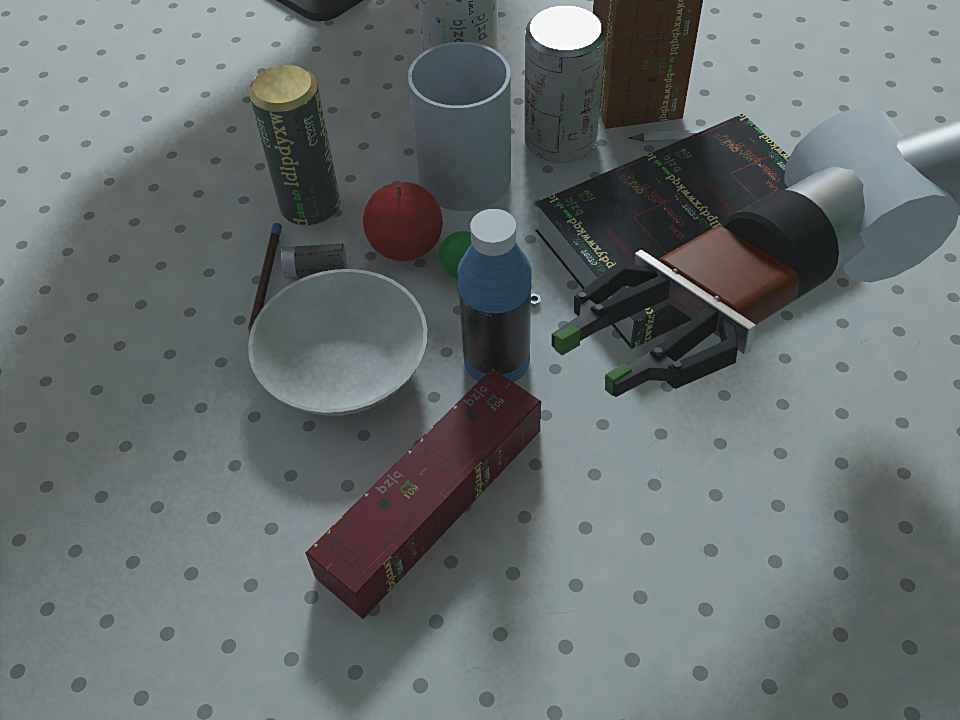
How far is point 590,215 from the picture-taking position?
823 mm

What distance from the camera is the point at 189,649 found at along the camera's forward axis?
25.83 inches

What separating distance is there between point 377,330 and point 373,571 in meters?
0.22

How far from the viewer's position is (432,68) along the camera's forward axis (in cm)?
84.1

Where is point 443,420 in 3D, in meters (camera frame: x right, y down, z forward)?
(-0.025, 0.042, 0.703)

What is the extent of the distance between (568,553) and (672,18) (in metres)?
0.46

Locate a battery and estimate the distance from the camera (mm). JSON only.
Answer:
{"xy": [312, 259], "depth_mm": 819}

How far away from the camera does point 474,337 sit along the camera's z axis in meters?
0.73

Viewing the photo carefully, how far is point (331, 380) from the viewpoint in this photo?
0.77 m

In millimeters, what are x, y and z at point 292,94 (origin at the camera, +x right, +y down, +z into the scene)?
(-143, -202, 769)

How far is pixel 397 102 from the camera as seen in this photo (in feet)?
3.16

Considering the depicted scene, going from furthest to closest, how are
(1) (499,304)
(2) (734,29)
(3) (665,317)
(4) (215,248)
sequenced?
(2) (734,29) → (4) (215,248) → (3) (665,317) → (1) (499,304)

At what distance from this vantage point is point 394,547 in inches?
25.52

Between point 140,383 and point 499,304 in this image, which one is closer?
point 499,304

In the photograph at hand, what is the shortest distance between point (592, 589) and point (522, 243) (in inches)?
12.28

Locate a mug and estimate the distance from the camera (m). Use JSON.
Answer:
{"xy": [463, 134], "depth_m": 0.807}

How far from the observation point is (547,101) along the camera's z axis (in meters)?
0.85

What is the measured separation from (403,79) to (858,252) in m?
0.50

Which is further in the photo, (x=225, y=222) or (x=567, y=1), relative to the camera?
(x=567, y=1)
